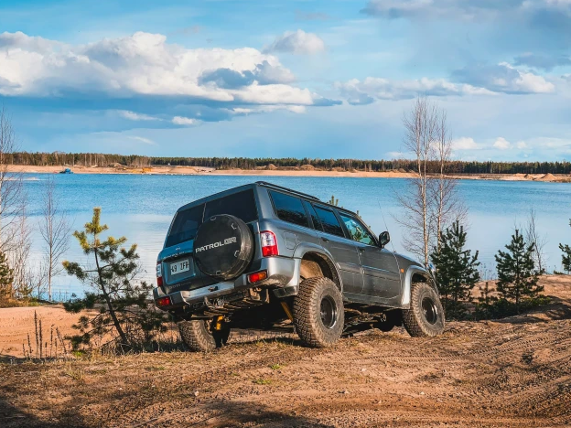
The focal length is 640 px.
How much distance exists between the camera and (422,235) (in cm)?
3686

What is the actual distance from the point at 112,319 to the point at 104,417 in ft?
29.4

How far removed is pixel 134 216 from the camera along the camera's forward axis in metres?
51.8

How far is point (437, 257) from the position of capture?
71.7 ft

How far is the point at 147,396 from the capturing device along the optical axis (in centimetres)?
628

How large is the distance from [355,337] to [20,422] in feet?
19.8

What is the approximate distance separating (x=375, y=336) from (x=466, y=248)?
31775 millimetres

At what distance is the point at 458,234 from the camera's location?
21013 millimetres

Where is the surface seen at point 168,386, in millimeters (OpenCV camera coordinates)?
(-1208, 1785, 6658)

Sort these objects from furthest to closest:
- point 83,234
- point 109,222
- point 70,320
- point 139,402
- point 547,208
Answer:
point 547,208, point 109,222, point 70,320, point 83,234, point 139,402

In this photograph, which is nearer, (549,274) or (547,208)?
(549,274)

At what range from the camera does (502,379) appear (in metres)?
7.92

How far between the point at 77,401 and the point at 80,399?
0.07 metres

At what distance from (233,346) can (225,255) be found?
2158 millimetres

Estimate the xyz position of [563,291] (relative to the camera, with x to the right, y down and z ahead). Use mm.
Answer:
(9725, 2708, 22759)

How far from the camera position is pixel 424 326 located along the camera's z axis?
10.8m

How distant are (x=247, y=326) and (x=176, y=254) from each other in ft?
5.34

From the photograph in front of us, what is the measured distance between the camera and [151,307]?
583 inches

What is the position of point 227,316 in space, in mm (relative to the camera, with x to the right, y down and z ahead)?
(-808, 1431, 8943)

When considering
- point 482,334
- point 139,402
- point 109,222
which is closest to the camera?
point 139,402

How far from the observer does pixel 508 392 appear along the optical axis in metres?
7.46

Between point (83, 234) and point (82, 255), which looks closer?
point (83, 234)

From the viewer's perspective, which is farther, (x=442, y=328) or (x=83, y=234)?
(x=83, y=234)
